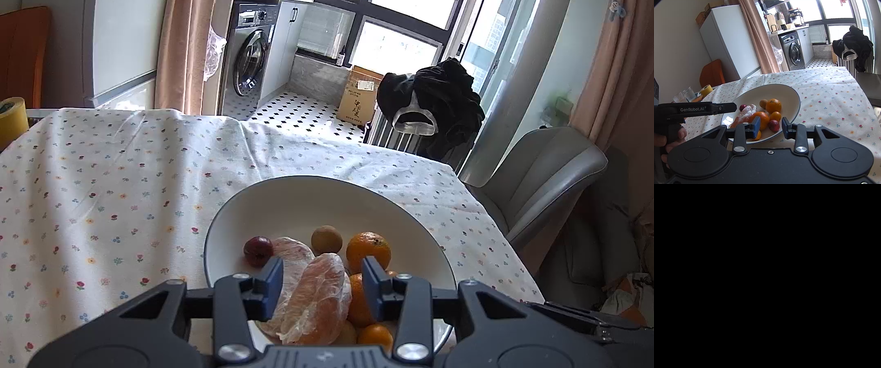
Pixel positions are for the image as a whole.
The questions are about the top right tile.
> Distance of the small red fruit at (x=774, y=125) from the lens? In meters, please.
0.208
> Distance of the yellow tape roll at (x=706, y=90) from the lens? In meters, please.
0.565
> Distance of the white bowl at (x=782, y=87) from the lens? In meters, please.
0.304
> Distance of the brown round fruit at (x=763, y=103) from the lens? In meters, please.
0.286
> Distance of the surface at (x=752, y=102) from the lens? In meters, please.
0.325
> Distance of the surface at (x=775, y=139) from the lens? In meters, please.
0.206
